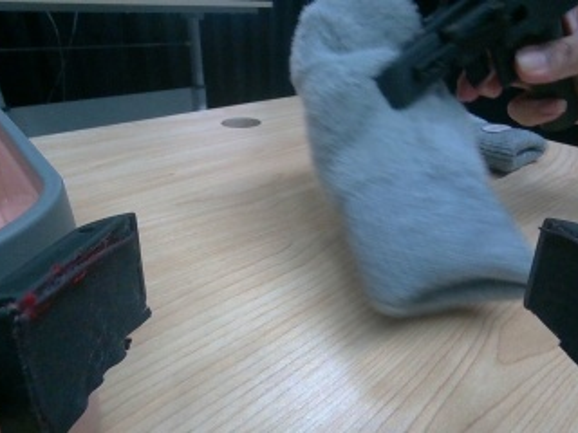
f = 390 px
[request] the camera and the spot at (432,92) more than 400 mm apart?
[reply] No.
[request] the camera and the spot at (275,82) more than 900 mm apart?
[reply] Yes.
[request] the camera and the spot at (85,291) more than 30 mm apart?
[reply] Yes.
[request] the camera and the spot at (275,325) more than 400 mm apart?
[reply] No.
